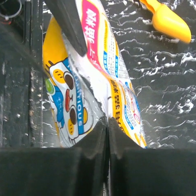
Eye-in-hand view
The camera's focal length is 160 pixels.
The yellow scoop near x=166, y=18 sits 0.351 m from the gripper's fingertips.
